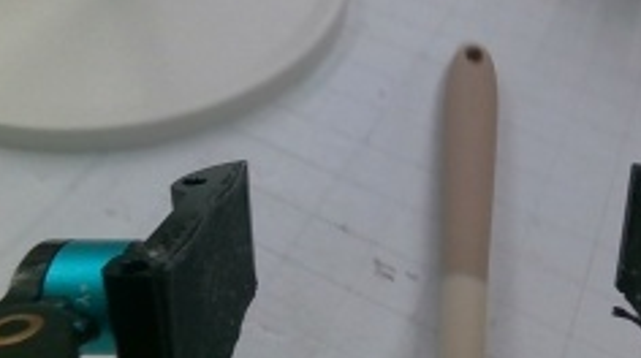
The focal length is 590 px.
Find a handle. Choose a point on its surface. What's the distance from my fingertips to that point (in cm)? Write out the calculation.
Where the fingertips would meet: at (430, 212), depth ≈ 11.4 cm
Handle: at (465, 267), depth ≈ 19.8 cm
Forward = object depth - fingertip depth = 19.8 - 11.4 = 8.4 cm
Right of the fingertips ≈ 1.9 cm
Down from the fingertips ≈ 2.4 cm
Straight-line distance = √(forward² + right² + down²) = √(8.4² + 1.9² + 2.4²) = 8.9 cm
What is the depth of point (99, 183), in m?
0.212
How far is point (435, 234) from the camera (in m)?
0.213
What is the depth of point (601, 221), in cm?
22.5
